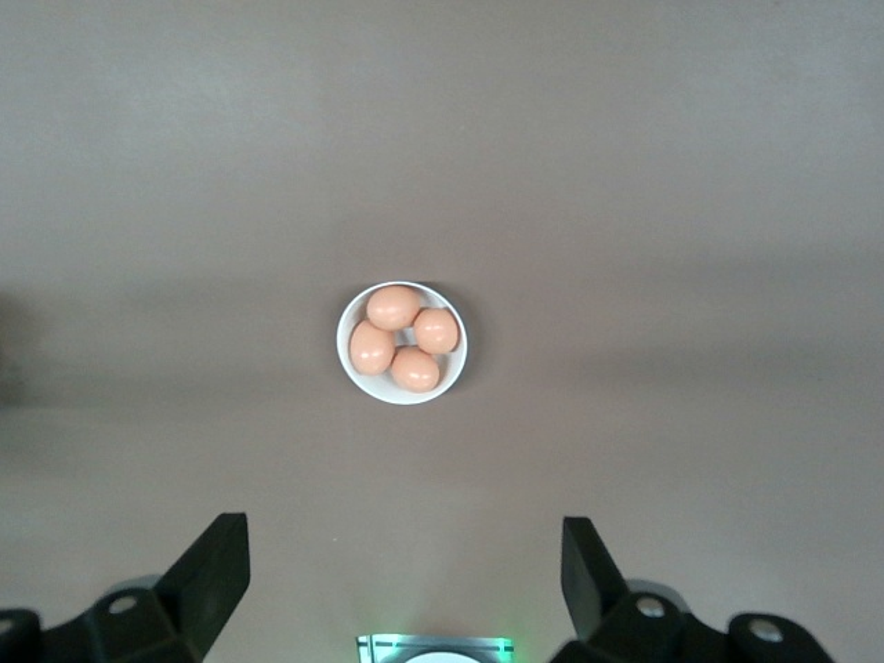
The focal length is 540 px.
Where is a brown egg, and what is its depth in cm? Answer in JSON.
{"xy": [416, 369], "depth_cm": 48.8}
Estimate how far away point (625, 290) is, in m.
0.505
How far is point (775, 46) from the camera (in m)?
0.432
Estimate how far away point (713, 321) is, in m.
0.508
